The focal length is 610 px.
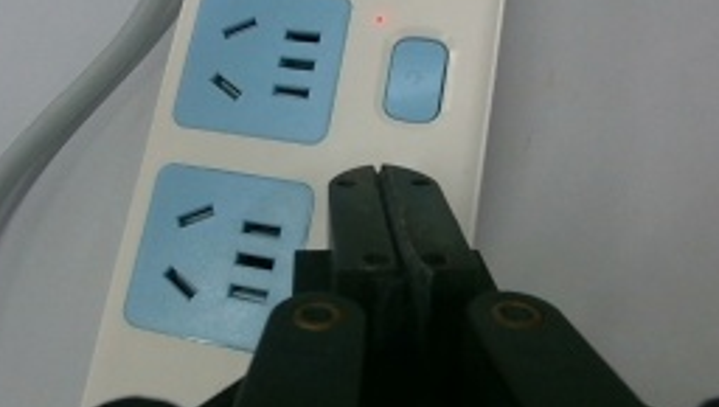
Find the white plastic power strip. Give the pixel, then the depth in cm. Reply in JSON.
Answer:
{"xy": [324, 49], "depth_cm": 12.8}

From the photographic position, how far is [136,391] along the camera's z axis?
0.388 ft

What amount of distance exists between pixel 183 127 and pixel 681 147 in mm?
115

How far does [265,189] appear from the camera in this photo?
12.3 centimetres

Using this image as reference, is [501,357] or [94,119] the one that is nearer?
[501,357]

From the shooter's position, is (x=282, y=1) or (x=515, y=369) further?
(x=282, y=1)

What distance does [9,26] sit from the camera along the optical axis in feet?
0.57

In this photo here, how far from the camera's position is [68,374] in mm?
151

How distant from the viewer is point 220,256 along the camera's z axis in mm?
121

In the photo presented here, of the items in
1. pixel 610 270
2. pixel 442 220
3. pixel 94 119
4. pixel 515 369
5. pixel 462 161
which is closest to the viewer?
pixel 515 369

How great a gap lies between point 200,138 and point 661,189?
10.6 centimetres

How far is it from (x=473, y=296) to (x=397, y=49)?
6.6cm

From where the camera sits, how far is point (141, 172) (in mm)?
127

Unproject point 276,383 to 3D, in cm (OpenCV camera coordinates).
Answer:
(-0.8, 1.8, 6.1)

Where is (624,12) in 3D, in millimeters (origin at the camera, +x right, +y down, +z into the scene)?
(67, -48, 155)

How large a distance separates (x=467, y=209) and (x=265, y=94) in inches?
1.94

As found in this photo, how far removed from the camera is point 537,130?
151 millimetres

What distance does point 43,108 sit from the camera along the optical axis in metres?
0.17
